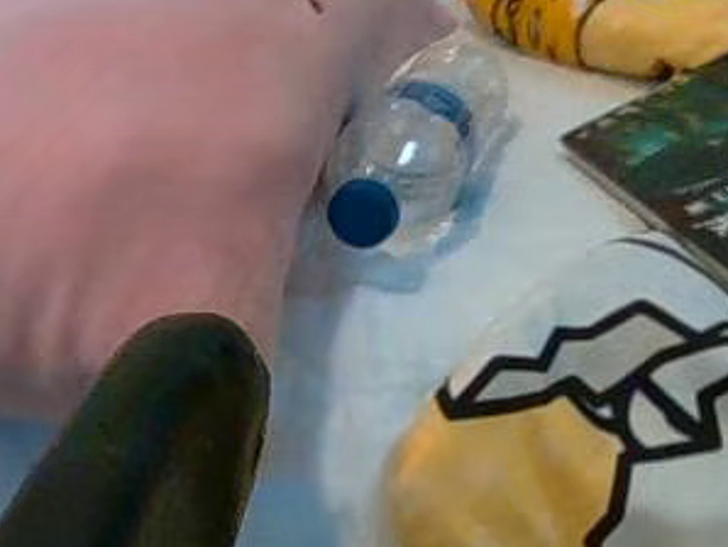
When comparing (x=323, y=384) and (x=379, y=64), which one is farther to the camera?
(x=379, y=64)

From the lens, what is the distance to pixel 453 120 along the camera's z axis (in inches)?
19.51

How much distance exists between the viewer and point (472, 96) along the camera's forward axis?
551 mm

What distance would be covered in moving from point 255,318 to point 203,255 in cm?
2.9

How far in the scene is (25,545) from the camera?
0.07m

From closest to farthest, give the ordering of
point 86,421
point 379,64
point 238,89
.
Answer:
point 86,421
point 238,89
point 379,64

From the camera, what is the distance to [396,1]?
1.870 feet

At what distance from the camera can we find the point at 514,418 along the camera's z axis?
36.1cm

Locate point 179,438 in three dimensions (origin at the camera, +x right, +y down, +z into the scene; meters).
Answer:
(-0.015, 0.013, 0.081)

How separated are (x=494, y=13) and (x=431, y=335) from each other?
370mm

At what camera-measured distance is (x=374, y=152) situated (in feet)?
1.52

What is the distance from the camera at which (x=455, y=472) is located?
14.02 inches

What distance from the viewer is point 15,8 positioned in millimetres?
424

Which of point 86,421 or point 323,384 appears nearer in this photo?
point 86,421

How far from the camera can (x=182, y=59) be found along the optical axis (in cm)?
40.8

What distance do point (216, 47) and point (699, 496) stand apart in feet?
0.86

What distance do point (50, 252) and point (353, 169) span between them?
6.09 inches

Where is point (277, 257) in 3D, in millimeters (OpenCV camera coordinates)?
(-33, -6, 388)

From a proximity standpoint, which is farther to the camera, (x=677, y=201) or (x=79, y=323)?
(x=677, y=201)

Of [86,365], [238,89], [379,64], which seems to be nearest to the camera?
[86,365]

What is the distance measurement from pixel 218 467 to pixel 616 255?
1.119 ft

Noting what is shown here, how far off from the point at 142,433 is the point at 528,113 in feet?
1.78

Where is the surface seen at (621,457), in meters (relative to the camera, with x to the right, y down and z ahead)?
(0.091, 0.065, 0.343)
